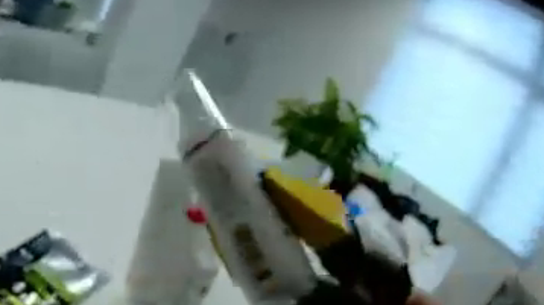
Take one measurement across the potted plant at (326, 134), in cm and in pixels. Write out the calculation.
Physical size ≈ 33.5 cm
Endpoints: (290, 100), (359, 166)
Apparent size = √((359 - 290)² + (166 - 100)²) = 95 px
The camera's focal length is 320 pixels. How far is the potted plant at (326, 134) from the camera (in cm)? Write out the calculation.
Distance = focal length · physical size / apparent size = 320 · 33.5 / 95 = 112.8 cm
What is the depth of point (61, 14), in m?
2.769
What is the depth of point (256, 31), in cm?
297.0
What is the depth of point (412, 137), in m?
2.084
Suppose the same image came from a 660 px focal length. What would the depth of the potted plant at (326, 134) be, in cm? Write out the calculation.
Distance = focal length · physical size / apparent size = 660 · 33.5 / 95 = 232.7 cm
